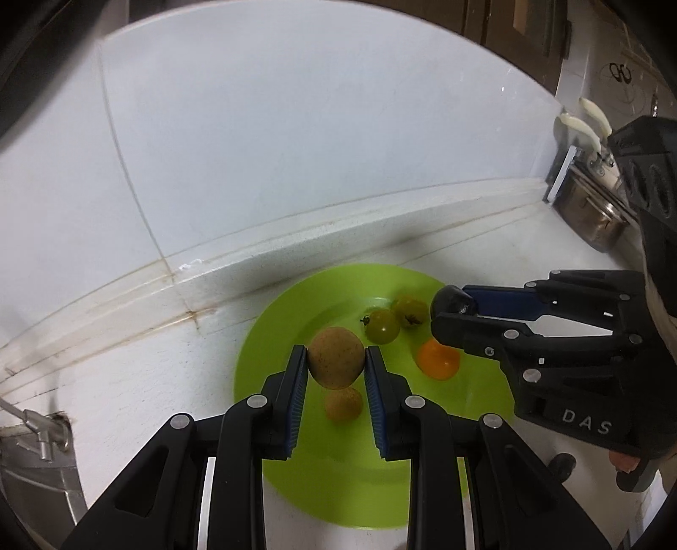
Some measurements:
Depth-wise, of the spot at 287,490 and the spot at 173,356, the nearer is the spot at 287,490.
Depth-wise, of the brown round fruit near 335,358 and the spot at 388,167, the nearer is the brown round fruit near 335,358.
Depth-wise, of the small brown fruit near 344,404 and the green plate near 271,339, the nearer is the small brown fruit.
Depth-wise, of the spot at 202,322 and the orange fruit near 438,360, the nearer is the orange fruit near 438,360.
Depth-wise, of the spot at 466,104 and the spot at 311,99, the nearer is the spot at 311,99.
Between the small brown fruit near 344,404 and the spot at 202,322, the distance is six inches.
